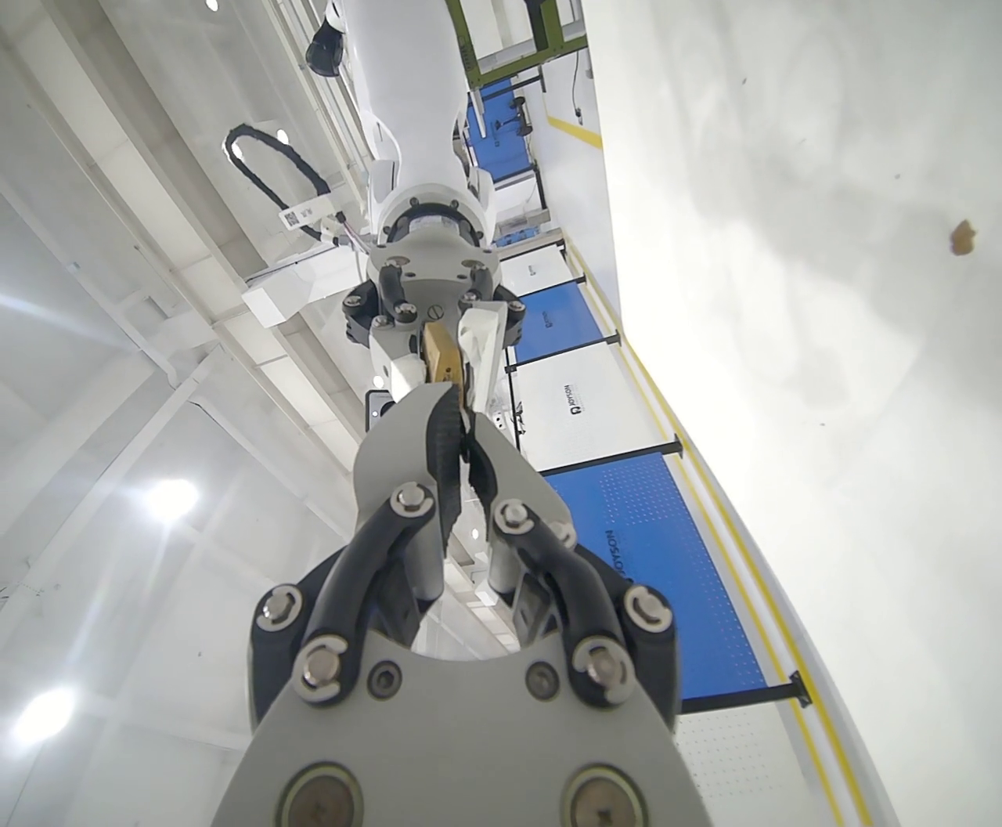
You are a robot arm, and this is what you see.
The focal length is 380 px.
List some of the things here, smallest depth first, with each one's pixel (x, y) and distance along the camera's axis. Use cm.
- green metal frame: [549, 41], 127.5 cm
- white partition panel: [743, 763], 138.5 cm
- blue partition panel: [632, 514], 230.3 cm
- white partition panel: [579, 406], 310.6 cm
- blue partition panel: [557, 318], 412.0 cm
- white partition panel: [536, 270], 497.1 cm
- blue partition panel: [502, 152], 537.6 cm

